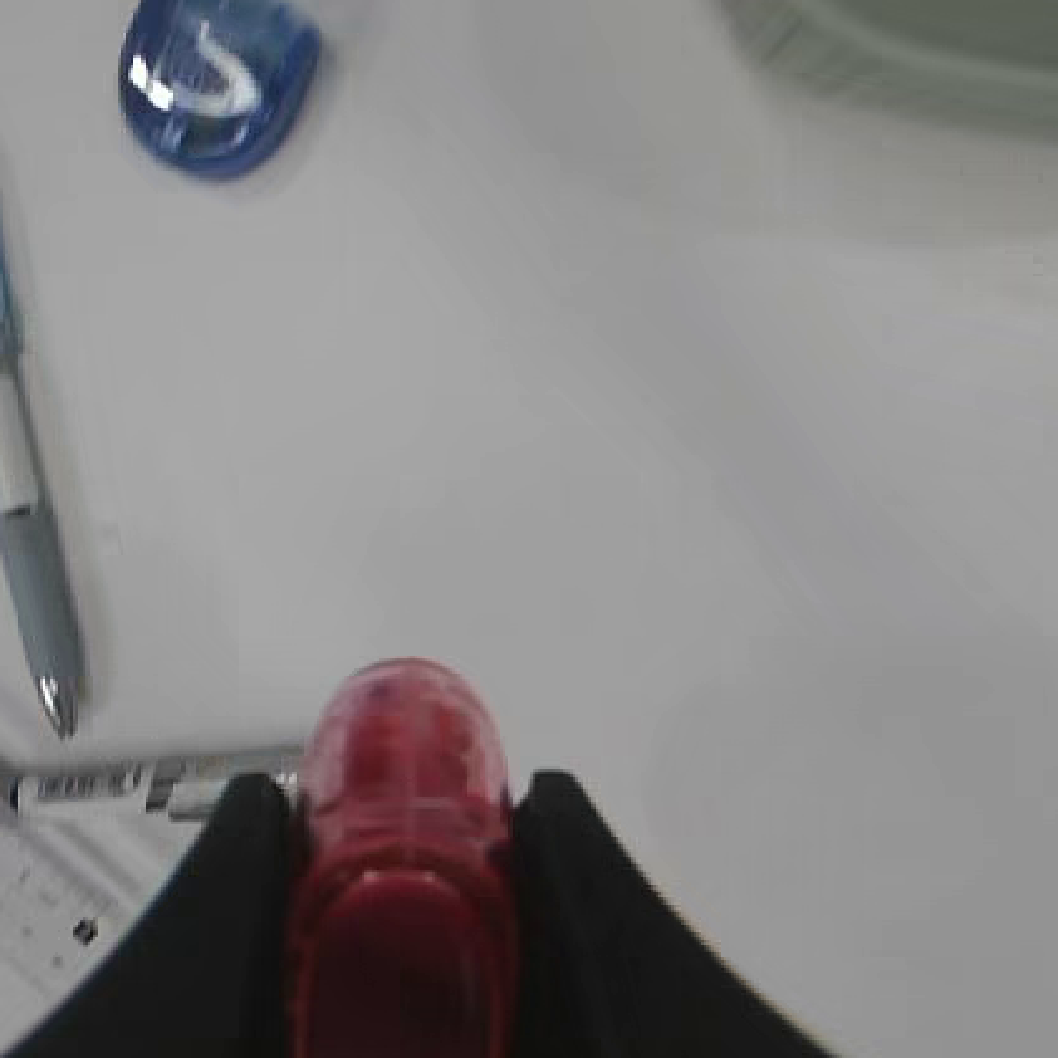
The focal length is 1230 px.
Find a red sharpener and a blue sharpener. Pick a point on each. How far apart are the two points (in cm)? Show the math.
Red sharpener: at (395, 1001), depth ≈ 9.7 cm
Blue sharpener: at (219, 76), depth ≈ 26.2 cm
Offset across the image ≈ 14.1 cm
Depth offset = 26.2 - 9.7 = 16.5 cm
Distance = √(offset across the image² + depth offset²) = √(14.1² + 16.5²) = 21.7 cm
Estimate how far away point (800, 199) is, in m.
0.27
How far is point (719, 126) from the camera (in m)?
0.27
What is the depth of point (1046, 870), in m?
0.29
